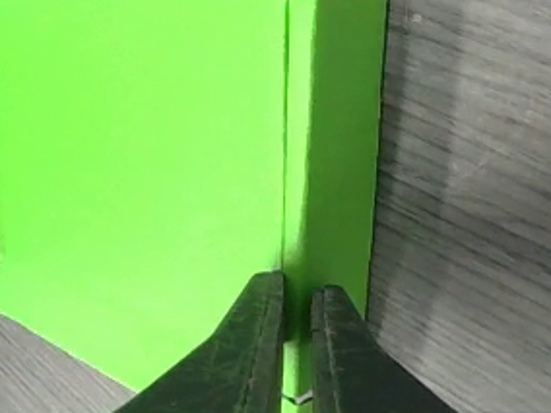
How far does the surface at (12, 80) sit from the surface at (402, 336)? No need to be exact.
5 in

what depth is the surface at (257, 190) at
No need to be exact.
6 in

How far does the camera sit from the surface at (136, 200)? No need to be exact.
7 in

